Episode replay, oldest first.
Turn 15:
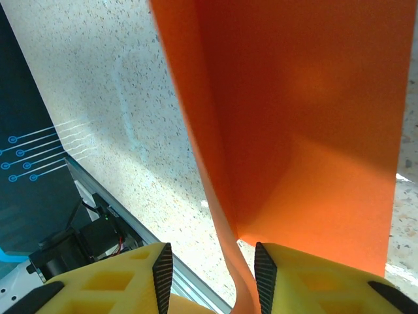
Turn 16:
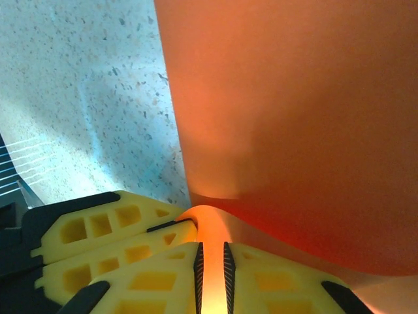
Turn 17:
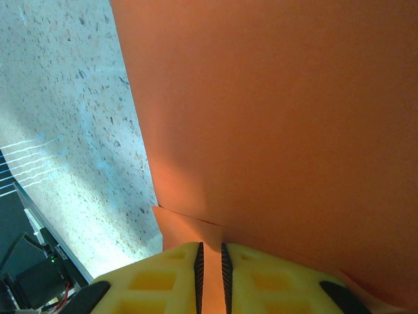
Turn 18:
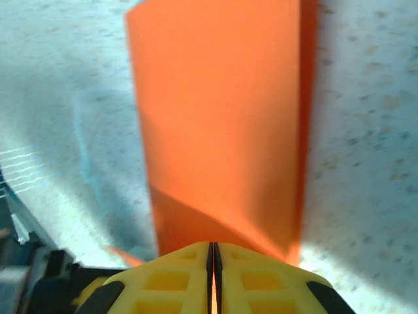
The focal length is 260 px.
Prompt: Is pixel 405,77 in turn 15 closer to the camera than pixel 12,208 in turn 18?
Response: yes

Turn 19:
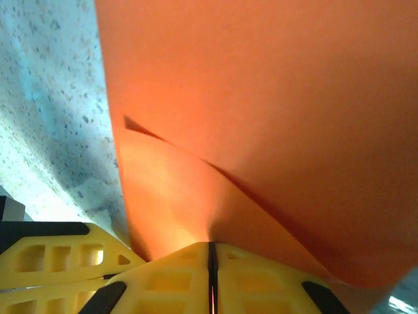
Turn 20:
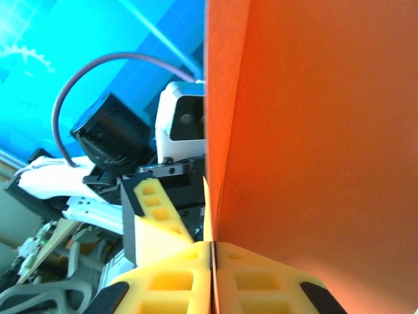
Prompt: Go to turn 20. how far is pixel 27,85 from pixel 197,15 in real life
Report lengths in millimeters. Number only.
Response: 435

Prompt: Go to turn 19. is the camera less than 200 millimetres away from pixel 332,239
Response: yes

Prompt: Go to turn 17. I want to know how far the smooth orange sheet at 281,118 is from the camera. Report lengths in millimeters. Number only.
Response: 60

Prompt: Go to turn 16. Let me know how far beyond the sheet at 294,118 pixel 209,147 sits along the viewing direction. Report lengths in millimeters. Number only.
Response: 30

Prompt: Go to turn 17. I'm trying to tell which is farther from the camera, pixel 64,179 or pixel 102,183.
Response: pixel 64,179

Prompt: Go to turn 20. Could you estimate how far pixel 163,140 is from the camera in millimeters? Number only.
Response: 217

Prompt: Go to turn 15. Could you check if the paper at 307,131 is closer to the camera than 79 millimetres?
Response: no

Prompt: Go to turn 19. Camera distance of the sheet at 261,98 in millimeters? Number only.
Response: 58

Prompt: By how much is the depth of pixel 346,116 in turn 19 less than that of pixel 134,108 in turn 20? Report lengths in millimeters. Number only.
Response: 648

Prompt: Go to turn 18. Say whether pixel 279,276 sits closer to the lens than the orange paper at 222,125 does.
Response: yes

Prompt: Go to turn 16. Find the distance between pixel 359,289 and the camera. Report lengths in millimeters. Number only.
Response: 77

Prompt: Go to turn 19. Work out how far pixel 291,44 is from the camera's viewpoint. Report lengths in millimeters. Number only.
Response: 50

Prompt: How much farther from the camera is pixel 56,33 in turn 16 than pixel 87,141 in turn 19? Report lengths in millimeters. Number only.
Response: 46

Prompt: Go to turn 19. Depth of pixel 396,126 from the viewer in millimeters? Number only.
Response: 45

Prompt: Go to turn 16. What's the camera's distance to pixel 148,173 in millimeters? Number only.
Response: 148

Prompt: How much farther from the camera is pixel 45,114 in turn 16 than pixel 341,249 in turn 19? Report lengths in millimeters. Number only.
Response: 189

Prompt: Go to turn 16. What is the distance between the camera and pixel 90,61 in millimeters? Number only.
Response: 148

